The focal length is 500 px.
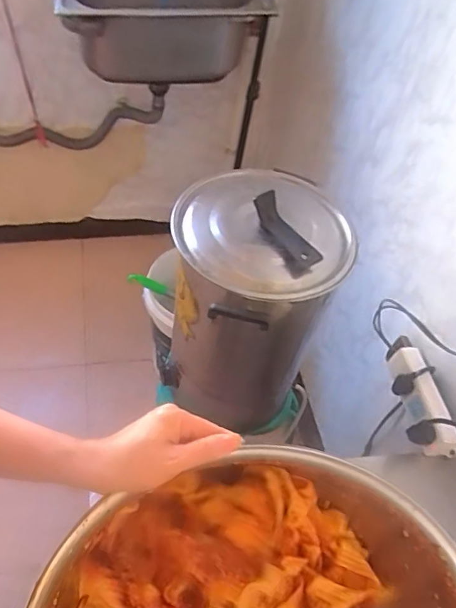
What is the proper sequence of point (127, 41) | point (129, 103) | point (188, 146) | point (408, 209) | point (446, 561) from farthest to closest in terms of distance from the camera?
point (188, 146) → point (129, 103) → point (127, 41) → point (408, 209) → point (446, 561)

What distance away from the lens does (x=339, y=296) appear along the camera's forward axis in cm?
117.1

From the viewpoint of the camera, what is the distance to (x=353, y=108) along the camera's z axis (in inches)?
43.16

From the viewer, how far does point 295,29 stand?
4.059 feet

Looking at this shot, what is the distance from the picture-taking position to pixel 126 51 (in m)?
1.137

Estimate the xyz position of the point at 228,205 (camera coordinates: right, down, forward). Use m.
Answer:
(-0.003, -0.131, 0.717)

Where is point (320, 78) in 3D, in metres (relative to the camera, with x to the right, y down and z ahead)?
(0.196, -0.494, 1.229)

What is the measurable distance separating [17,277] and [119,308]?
44.8 centimetres

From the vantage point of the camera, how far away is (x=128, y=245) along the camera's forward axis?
1.913 m

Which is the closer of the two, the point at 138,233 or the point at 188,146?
the point at 188,146

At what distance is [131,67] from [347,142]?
501 millimetres

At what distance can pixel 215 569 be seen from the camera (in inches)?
15.72

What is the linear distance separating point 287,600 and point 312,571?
3.9 cm

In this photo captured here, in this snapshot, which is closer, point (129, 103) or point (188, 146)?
point (129, 103)

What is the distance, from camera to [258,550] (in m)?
0.417

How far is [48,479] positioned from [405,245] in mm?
758

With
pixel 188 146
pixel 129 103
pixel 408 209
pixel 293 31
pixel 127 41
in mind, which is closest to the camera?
pixel 408 209

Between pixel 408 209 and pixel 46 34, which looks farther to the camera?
pixel 46 34

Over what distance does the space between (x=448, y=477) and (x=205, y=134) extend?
127.9 cm

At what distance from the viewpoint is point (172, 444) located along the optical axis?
36.8cm

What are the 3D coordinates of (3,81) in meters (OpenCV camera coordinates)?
(-0.626, -0.608, 1.408)

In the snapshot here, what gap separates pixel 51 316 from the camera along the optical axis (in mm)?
1976

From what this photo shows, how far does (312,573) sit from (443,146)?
2.103 feet
